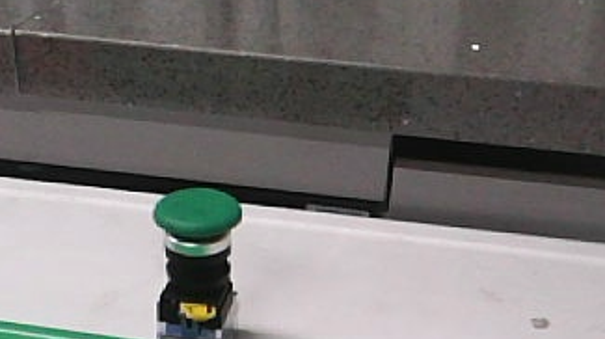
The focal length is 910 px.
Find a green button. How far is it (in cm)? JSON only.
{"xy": [198, 213], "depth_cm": 39.0}
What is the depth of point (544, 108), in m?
0.49
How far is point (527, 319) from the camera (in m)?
0.46
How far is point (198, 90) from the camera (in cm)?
52.8
